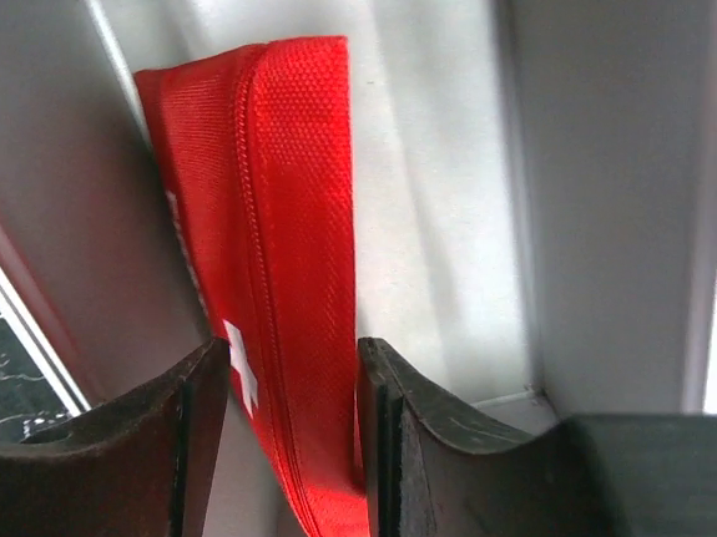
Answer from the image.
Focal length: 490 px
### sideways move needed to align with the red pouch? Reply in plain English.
Just about 0.7 centimetres left.

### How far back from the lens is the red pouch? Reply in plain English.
About 10.6 centimetres.

